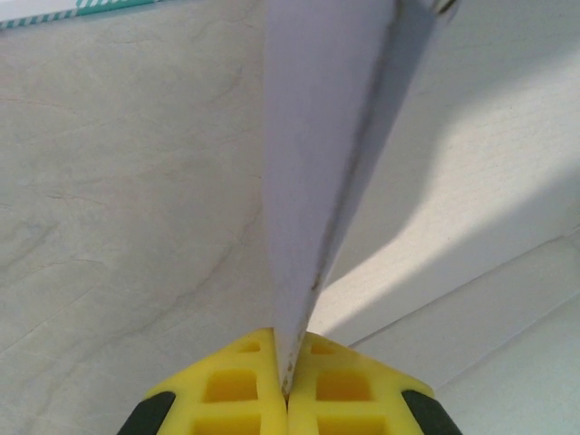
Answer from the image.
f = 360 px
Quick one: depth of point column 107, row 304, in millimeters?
288 mm
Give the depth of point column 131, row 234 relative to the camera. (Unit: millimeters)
312 mm
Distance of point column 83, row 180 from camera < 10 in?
nope
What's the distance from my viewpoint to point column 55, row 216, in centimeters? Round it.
31 cm
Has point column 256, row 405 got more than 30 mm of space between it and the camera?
yep
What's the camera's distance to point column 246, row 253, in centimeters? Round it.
31 cm
